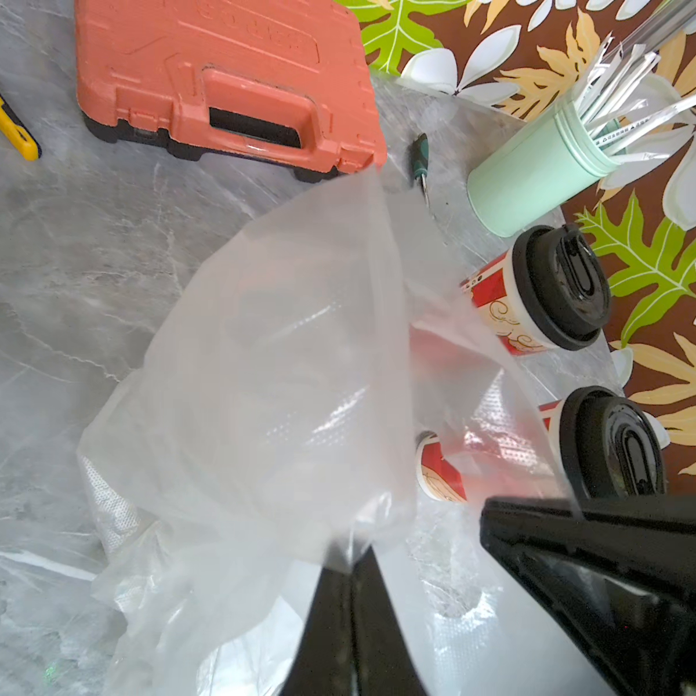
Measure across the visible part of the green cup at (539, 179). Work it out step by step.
Actual size ≈ 9.9 cm
Endpoints: (510, 138), (557, 205)
Size in the image = √((557 − 510)² + (205 − 138)²) = 82 px
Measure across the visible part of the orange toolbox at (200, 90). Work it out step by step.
Actual size ≈ 27.0 cm
Endpoints: (78, 90), (372, 90)
Size in the image = 372 − 78 = 294 px
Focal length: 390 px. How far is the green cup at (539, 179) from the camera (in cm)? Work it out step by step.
Distance from the camera = focal length × actual size / size in the image = 390 × 9.9 / 82 = 47.1 cm
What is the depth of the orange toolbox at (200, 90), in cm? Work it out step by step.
Distance from the camera = focal length × actual size / size in the image = 390 × 27.0 / 294 = 35.8 cm
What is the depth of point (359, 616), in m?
0.07
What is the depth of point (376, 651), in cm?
6.3
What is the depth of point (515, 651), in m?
0.39
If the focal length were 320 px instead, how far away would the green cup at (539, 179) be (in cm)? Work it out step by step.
Distance from the camera = focal length × actual size / size in the image = 320 × 9.9 / 82 = 38.6 cm
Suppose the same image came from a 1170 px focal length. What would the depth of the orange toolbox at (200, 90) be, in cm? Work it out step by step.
Distance from the camera = focal length × actual size / size in the image = 1170 × 27.0 / 294 = 107.4 cm
